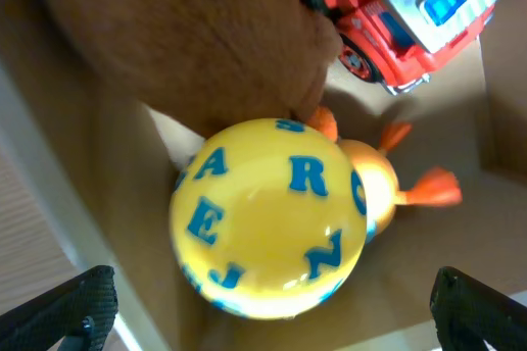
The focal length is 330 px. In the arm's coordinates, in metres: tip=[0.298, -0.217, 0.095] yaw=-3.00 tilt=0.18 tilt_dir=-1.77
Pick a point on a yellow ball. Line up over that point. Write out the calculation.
Yellow ball: at (270, 208)
Where the gripper would land: (265, 285)
Offset right in the image ≈ 0.001 m
Offset up in the image ≈ 0.024 m
Image right, in the arm's axes = (cos(yaw), sin(yaw)) = (cos(-3.00), sin(-3.00)) = (-0.990, -0.141)
Image up, in the arm's axes = (-sin(yaw), cos(yaw)) = (0.141, -0.990)
Move = offset right * image right + offset up * image up = 0.001 * (-0.990, -0.141) + 0.024 * (0.141, -0.990) = (0.002, -0.024) m
New position = tip + move = (0.298, -0.217) + (0.002, -0.024) = (0.300, -0.241) m
Length of the move = sqrt(0.002^2 + (-0.024)^2) = 0.024 m
Lined up already (within 0.02 m)? 0.024 >= 0.02, so no
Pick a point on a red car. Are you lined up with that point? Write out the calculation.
Red car: at (408, 23)
Where the gripper would land: (265, 285)
Offset right in the image ≈ 0.052 m
Offset up in the image ≈ 0.076 m
Image right, in the arm's axes = (cos(yaw), sin(yaw)) = (cos(-3.00), sin(-3.00)) = (-0.990, -0.141)
Image up, in the arm's axes = (-sin(yaw), cos(yaw)) = (0.141, -0.990)
Move = offset right * image right + offset up * image up = 0.052 * (-0.990, -0.141) + 0.076 * (0.141, -0.990) = (-0.041, -0.083) m
New position = tip + move = (0.298, -0.217) + (-0.041, -0.083) = (0.257, -0.300) m
Length of the move = sqrt((-0.041)^2 + (-0.083)^2) = 0.093 m
Lined up (within 0.02 m)? 0.093 >= 0.02, so no
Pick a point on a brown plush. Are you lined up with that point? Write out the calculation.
Brown plush: at (220, 51)
Where the gripper would land: (265, 285)
Offset right in the image ≈ -0.013 m
Offset up in the image ≈ 0.064 m
Image right, in the arm's axes = (cos(yaw), sin(yaw)) = (cos(-3.00), sin(-3.00)) = (-0.990, -0.141)
Image up, in the arm's axes = (-sin(yaw), cos(yaw)) = (0.141, -0.990)
Move = offset right * image right + offset up * image up = -0.013 * (-0.990, -0.141) + 0.064 * (0.141, -0.990) = (0.022, -0.062) m
New position = tip + move = (0.298, -0.217) + (0.022, -0.062) = (0.320, -0.279) m
Length of the move = sqrt(0.022^2 + (-0.062)^2) = 0.066 m
Lined up (within 0.02 m)? 0.066 >= 0.02, so no
